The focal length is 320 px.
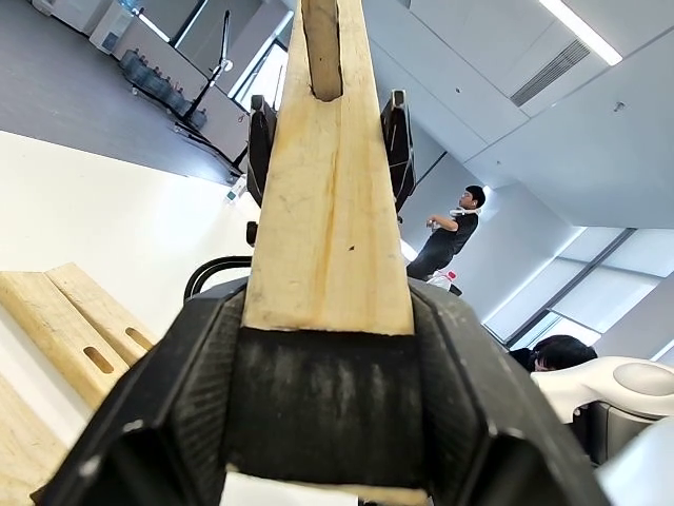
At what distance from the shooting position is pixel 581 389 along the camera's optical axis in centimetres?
26.0

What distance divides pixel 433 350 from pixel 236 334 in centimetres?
4.4

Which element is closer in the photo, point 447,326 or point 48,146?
point 447,326

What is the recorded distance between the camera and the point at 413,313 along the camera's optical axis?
7.8 centimetres

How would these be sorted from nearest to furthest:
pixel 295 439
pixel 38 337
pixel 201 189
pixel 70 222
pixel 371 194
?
pixel 295 439, pixel 371 194, pixel 38 337, pixel 70 222, pixel 201 189

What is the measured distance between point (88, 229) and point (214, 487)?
487mm

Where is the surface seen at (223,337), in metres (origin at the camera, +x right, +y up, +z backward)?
(-0.024, -0.015, -0.069)

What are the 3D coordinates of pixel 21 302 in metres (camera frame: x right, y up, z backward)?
(-0.259, -0.027, -0.260)

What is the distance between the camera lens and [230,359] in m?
0.070

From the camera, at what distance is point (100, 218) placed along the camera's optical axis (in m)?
0.462

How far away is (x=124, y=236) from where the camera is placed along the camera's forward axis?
1.553ft

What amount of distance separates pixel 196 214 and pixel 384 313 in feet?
2.482

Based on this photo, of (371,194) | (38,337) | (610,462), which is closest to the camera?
(371,194)

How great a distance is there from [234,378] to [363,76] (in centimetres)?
11.8

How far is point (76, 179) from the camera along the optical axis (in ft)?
1.624

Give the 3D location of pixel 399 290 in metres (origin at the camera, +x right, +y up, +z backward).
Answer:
(0.016, -0.005, -0.079)

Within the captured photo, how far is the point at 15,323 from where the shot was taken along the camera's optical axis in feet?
0.860

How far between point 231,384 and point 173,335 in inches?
0.63

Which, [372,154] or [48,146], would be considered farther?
[48,146]

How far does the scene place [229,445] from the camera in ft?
0.213

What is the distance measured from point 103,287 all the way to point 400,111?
39.3cm

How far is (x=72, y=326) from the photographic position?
0.274 metres

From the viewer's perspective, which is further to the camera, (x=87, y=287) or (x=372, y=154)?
(x=87, y=287)
